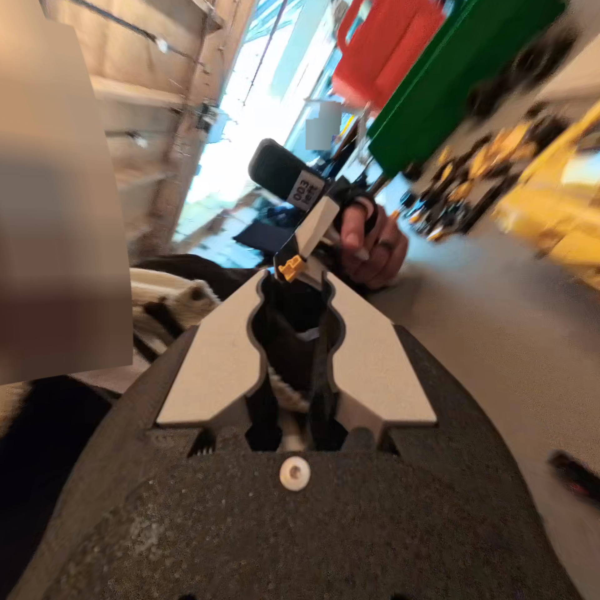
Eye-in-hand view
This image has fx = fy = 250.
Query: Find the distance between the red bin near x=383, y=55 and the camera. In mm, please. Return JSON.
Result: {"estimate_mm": 777}
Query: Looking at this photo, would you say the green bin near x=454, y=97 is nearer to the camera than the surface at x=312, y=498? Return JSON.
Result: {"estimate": false}
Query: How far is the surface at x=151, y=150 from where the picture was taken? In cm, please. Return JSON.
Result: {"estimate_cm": 451.0}
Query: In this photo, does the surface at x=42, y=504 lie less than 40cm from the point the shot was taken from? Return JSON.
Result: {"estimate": true}
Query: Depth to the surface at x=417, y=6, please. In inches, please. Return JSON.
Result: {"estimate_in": 28.5}
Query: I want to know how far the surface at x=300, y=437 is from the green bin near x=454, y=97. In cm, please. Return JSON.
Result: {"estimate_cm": 55.4}
